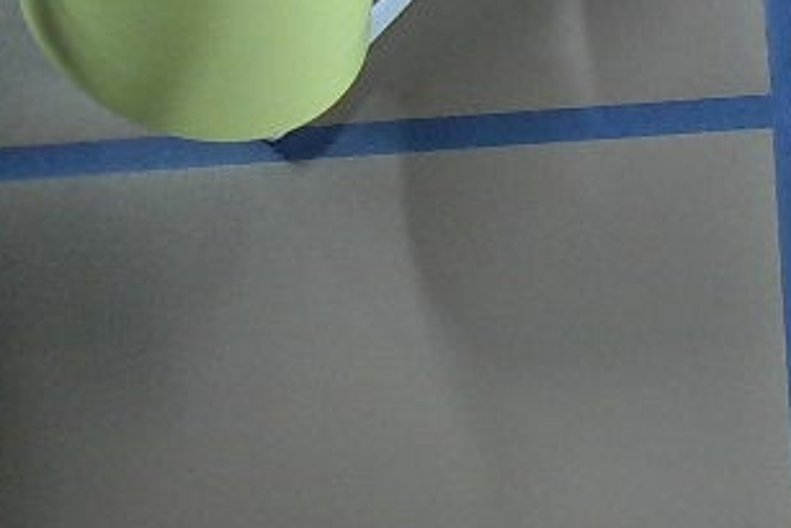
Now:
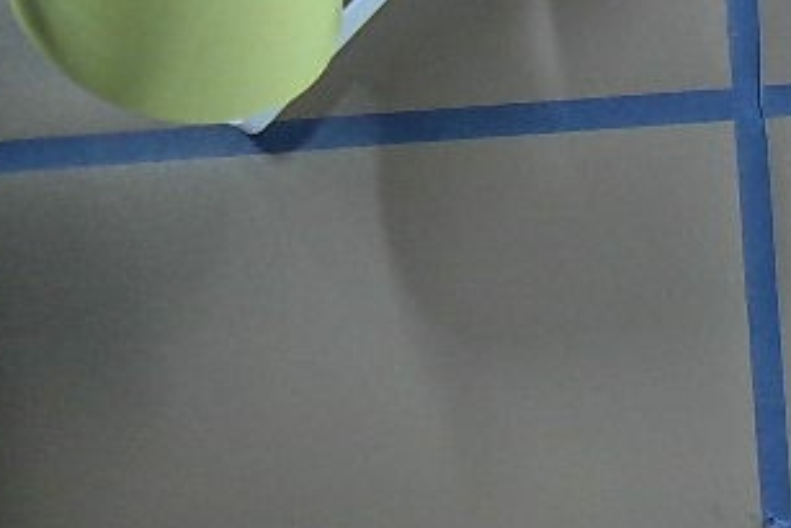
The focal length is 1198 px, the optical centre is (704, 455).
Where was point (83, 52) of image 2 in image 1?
[101, 67]
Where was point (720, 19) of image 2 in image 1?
[758, 22]
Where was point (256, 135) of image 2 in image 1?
[275, 142]
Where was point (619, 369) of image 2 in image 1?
[652, 386]
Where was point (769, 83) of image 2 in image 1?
out of view
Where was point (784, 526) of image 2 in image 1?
out of view
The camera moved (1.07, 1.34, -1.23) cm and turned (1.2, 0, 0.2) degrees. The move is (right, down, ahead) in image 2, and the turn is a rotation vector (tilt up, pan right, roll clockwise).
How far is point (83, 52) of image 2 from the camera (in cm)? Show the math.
Match in image 1: (101, 67)
Lens distortion: small
With the camera's turn undone = (101, 67) rotated by (-1.2, 0, -0.2) degrees = (104, 97)
Parallax in y = 97 - 52 = 45 px
Pixels from centre = 97 - 455 = -358 px
Depth = (focal length * move down - pixels from centre * move ahead) / parallax = (1198 * 1.34 - (-358) * (-1.23)) / 45 = (1605.32 - 440.34) / 45 = 1164.98 / 45 = 25.9 cm
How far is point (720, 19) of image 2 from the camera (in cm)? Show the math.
Match in image 1: (758, 22)
Lens distortion: small
With the camera's turn undone = (758, 22) rotated by (-1.2, 0, -0.2) degrees = (756, 50)
Parallax in x = 756 - 720 = 36 px
Pixels from centre = 756 - 704 = 52 px
Depth = (focal length * move right - pixels from centre * move ahead) / parallax = (1198 * 1.07 - 52 * (-1.23)) / 36 = (1281.86 - (-63.96)) / 36 = 1345.82 / 36 = 37.4 cm
